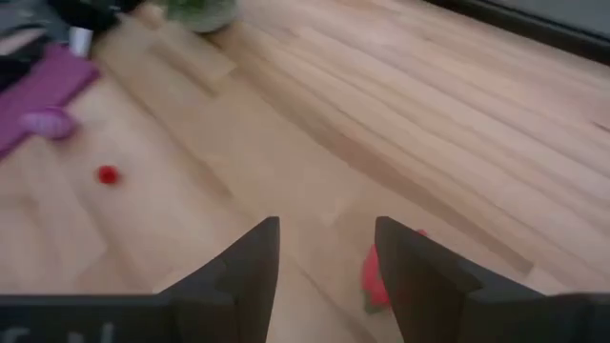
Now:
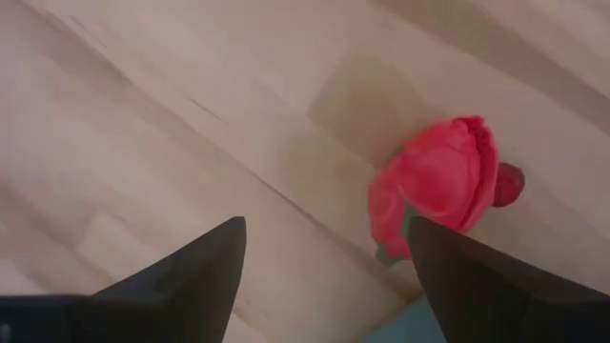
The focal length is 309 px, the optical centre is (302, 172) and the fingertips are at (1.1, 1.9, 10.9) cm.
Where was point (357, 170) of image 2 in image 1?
[355, 257]
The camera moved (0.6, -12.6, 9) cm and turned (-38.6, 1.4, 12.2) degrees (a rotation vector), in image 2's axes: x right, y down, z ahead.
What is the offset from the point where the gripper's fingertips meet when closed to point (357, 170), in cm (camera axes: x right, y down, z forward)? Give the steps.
Same point in image 1: (355, 257)
Lens distortion: small
Corrected for the turn = (355, 257) rotated by (38.6, -1.4, -12.2) degrees = (344, 27)
Parallax in y = 27 - 170 = -143 px
Pixels from centre = 27 - 172 = -145 px
Depth = (focal length * move down - pixels from centre * move ahead) / parallax = (309 * (-12.6) - (-145) * 9) / (-143) = (-3893.4 - (-1305)) / (-143) = -2588.4 / (-143) = 18.1 cm
Right of the camera = (x - centre x) * depth / focal length = (357 - 302) * 18.1 / 309 = 3.2 cm
Down from the camera = (y - centre y) * depth / focal length = (170 - 172) * 18.1 / 309 = -0.1 cm
From the fingertips = (right, down, depth) - fingertips = (3.2, -0.1, 18.1) - (1.1, 1.9, 10.9) = (2.1, -2.0, 7.2) cm
Between the fingers? no
